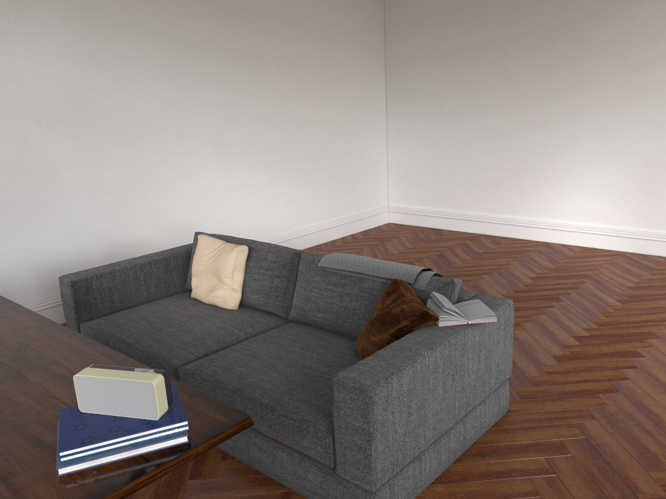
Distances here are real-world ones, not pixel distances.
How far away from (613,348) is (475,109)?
3.87 meters

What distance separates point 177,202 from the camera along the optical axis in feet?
18.0

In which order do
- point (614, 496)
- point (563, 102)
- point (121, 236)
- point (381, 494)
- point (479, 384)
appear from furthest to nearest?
point (563, 102)
point (121, 236)
point (479, 384)
point (614, 496)
point (381, 494)

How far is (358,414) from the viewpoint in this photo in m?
2.20

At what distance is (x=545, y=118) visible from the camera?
20.9 feet

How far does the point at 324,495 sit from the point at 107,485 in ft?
3.88

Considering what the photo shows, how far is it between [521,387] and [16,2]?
441 centimetres

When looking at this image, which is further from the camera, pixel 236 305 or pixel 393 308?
pixel 236 305

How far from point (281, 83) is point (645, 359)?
4443 mm

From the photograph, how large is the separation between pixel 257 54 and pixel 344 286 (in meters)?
3.60

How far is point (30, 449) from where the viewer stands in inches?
65.6

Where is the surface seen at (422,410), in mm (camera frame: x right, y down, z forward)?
(379, 630, 2447)

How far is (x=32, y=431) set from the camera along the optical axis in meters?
1.76

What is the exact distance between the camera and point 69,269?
481 centimetres

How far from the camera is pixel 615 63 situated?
19.0 feet

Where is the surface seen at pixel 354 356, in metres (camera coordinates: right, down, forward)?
(0.11, 0.50, 3.03)

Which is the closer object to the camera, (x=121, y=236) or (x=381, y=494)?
(x=381, y=494)

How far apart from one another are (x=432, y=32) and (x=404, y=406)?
230 inches

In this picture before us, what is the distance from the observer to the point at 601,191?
242 inches

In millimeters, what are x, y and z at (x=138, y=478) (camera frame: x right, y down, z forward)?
(-510, 568, 1511)

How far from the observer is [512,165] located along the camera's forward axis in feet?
22.1

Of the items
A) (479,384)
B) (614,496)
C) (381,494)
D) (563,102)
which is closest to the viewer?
(381,494)
